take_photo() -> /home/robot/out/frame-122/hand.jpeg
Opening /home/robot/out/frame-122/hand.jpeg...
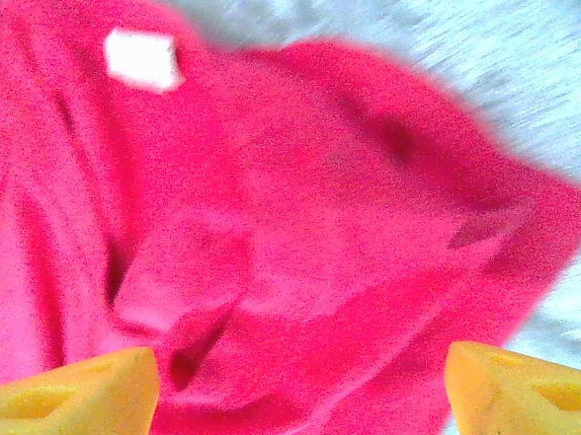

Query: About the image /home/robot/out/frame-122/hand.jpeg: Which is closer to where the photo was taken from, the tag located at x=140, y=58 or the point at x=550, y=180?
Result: point at x=550, y=180
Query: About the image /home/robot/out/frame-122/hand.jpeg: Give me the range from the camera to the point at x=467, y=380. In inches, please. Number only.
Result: 3.3
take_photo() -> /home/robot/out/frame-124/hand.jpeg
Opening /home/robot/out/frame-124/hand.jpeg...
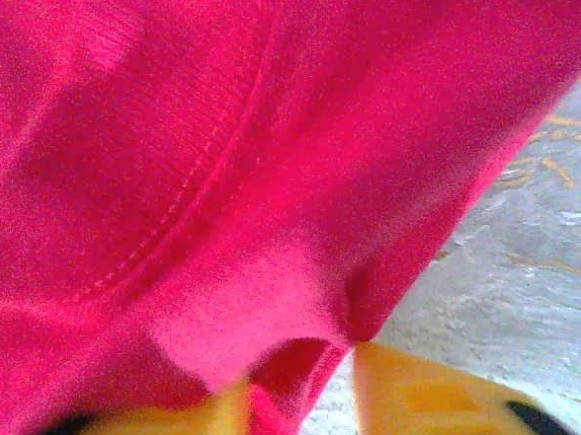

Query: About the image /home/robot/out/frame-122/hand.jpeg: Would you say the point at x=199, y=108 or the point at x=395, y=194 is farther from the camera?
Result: point at x=199, y=108
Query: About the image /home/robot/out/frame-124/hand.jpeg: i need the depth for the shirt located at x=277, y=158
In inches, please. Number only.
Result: 3.3
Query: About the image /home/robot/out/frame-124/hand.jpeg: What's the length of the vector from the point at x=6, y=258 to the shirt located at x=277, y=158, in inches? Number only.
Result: 3.2
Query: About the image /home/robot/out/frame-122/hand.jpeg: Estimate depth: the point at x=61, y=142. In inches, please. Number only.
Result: 6.8
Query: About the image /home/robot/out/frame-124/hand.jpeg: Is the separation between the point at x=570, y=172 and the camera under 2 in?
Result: No.
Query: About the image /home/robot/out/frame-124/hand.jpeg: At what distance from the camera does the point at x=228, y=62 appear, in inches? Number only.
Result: 3.3
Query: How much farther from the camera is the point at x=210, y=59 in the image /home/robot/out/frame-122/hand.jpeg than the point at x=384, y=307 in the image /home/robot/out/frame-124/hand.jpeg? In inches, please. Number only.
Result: 2.2
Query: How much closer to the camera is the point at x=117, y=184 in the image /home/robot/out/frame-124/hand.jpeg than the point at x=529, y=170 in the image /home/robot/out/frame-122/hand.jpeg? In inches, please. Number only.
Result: 0.8
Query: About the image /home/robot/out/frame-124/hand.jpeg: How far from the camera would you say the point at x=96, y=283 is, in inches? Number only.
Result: 4.0
